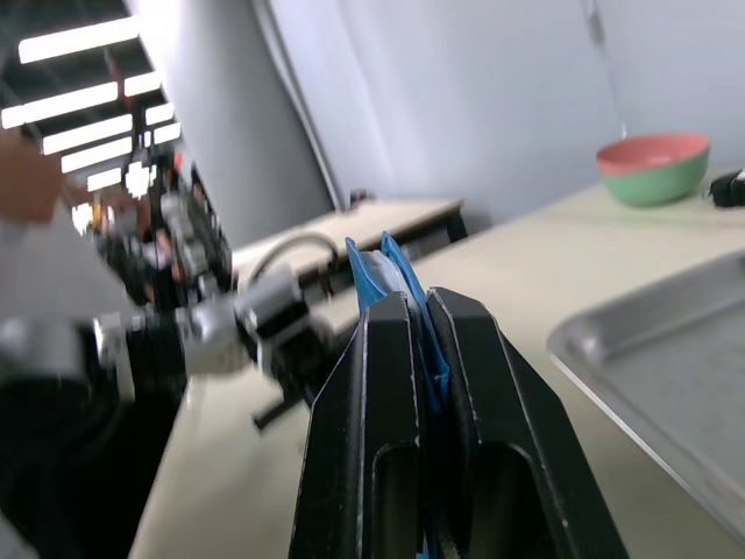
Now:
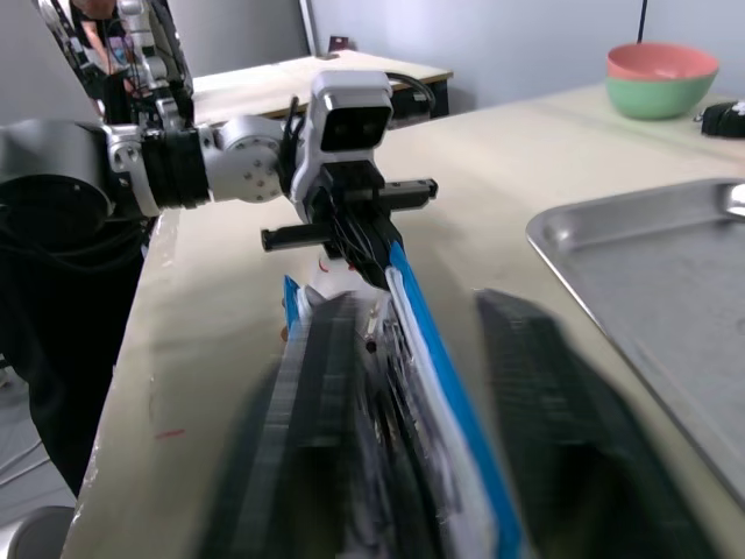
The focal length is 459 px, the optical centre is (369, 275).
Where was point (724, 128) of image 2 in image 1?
[737, 198]
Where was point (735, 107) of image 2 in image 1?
[739, 177]
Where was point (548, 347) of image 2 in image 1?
on the gripper
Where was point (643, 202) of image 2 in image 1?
[667, 291]
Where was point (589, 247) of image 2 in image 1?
[624, 352]
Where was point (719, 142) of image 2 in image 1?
[738, 212]
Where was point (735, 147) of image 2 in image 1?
out of view
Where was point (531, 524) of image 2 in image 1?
on the gripper
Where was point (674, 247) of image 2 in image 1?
[719, 335]
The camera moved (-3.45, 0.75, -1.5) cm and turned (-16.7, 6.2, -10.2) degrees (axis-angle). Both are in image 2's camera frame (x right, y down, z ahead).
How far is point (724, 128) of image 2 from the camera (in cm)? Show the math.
Same point in image 1: (737, 198)
Lens distortion: too large to triangulate
Depth by eye ≈ 51.3 cm
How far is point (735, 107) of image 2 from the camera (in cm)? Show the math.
Same point in image 1: (739, 177)
Lens distortion: too large to triangulate
Depth by eye ≈ 50.2 cm
